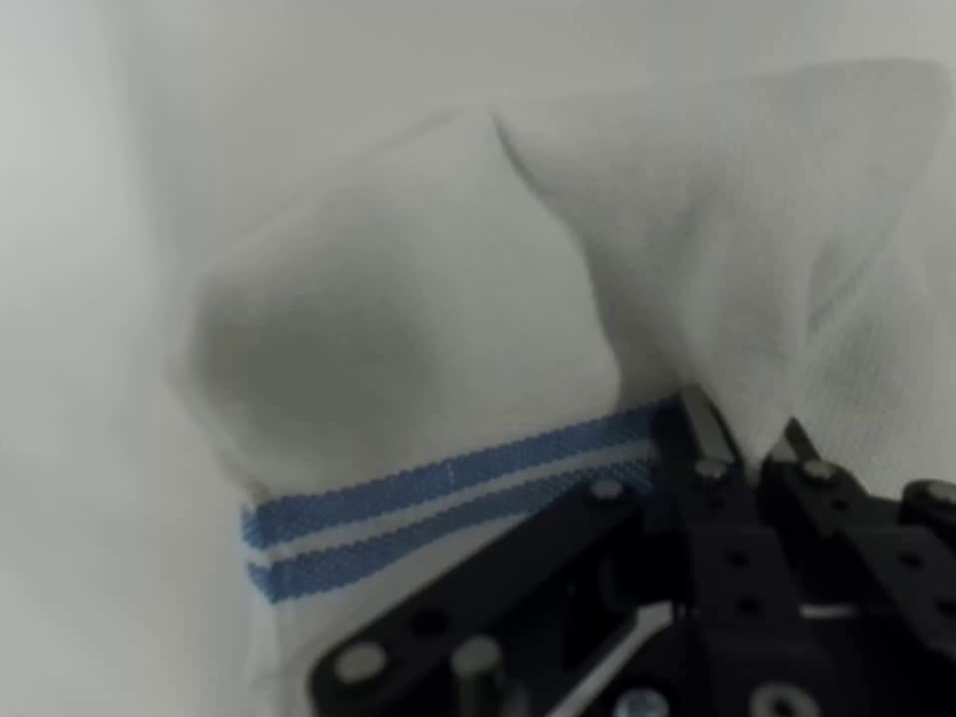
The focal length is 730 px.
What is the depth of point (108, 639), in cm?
17.4
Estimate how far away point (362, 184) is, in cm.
14.6
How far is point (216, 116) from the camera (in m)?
0.14
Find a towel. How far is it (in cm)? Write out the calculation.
Location: (580, 252)
Endpoints: (221, 464), (892, 240)
Apparent span = sqrt((892 - 221)^2 + (464 - 240)^2) = 707 px
Real span: about 15.3 cm
Depth = focal length * real span / apparent span = 730 * 15.3 / 707 = 15.8 cm
